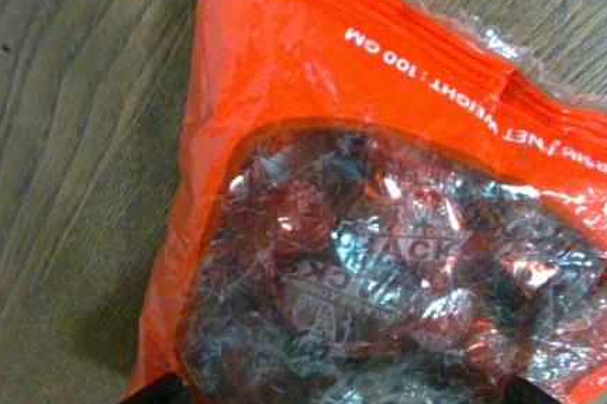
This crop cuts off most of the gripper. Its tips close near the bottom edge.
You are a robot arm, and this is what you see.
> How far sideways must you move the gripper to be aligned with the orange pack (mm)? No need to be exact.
To line the gripper up with the orange pack, it needs to move 18 millimeters to the right.
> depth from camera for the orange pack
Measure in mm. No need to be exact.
The depth of the orange pack is 79 millimeters.
